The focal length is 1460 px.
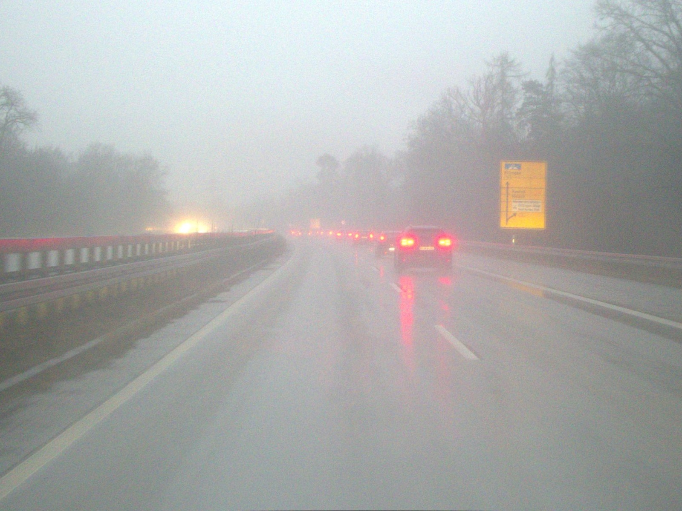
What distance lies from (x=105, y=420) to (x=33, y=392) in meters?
2.24

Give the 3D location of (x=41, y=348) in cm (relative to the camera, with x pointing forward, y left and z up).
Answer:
(1639, 335, -103)

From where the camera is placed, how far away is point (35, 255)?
63.2 feet

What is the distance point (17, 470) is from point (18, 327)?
374 inches

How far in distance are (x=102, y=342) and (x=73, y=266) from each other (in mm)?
5349

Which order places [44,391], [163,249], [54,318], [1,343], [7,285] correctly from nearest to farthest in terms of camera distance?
[44,391], [1,343], [7,285], [54,318], [163,249]

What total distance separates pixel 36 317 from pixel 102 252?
5.33m

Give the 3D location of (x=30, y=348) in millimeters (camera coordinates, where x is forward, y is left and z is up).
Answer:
(16367, 3471, -1030)

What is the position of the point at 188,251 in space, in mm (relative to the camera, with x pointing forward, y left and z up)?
(38264, 3984, 119)

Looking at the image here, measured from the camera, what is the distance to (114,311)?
21607mm

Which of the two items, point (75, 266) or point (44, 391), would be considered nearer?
point (44, 391)

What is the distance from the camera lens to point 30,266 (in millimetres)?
19259

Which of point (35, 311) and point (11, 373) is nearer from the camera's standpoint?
point (11, 373)

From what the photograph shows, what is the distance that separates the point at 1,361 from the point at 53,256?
21.6ft

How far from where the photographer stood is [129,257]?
90.1 feet

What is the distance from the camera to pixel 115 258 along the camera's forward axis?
2611cm

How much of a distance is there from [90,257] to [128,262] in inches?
156

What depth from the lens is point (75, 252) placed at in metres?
22.2

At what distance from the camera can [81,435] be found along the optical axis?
1056 centimetres

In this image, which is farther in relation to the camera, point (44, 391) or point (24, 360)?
point (24, 360)

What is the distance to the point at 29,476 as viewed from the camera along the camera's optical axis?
8.94 m

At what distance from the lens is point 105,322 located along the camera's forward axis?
20.1m

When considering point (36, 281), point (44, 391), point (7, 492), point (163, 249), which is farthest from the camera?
point (163, 249)
